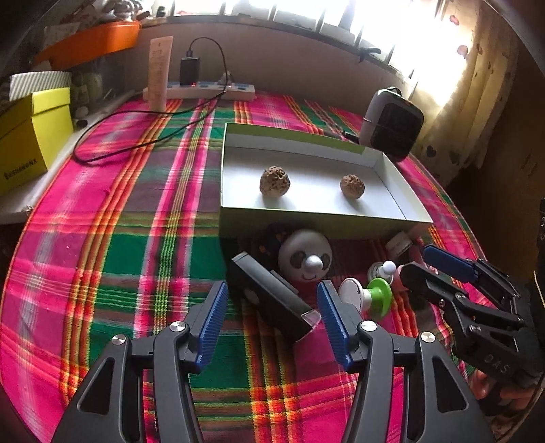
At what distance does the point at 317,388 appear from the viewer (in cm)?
10.9

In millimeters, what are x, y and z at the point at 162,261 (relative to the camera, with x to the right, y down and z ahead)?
(-83, 22, 142)

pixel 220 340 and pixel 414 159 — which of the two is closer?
pixel 220 340

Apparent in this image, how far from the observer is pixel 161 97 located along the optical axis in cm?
27.1

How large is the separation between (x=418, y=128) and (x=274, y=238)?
1.203ft

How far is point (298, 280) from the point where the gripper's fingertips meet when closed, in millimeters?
29

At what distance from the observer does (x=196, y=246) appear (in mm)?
157

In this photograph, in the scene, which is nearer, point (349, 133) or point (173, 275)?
point (173, 275)

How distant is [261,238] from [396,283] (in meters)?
0.13

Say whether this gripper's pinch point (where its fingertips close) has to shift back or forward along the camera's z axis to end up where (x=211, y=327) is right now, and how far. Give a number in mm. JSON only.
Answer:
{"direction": "back", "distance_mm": 46}

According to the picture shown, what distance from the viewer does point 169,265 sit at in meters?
0.14

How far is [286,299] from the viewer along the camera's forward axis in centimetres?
12.0

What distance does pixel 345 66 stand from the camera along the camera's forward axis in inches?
18.44

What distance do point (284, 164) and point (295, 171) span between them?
18mm

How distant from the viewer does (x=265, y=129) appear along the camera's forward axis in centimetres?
23.9

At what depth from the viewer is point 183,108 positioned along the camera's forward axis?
0.32 meters

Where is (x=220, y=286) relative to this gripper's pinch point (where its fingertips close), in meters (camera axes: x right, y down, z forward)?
(-0.028, -0.005, -0.020)

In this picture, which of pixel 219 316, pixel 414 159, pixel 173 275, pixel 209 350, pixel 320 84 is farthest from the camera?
pixel 320 84

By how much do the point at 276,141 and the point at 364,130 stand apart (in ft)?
0.63

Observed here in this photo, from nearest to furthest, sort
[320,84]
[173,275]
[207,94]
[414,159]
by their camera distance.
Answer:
[173,275]
[207,94]
[414,159]
[320,84]

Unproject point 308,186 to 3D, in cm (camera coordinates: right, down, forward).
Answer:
(4.1, -5.1, 23.2)

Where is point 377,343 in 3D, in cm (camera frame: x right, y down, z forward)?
(3.9, 4.2, 6.4)

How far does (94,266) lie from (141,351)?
0.357ft

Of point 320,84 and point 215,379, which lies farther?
point 320,84

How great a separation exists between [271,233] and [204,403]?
0.423 ft

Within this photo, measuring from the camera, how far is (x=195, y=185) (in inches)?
7.72

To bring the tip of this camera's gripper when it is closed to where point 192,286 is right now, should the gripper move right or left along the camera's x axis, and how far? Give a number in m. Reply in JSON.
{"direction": "left", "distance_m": 0.056}
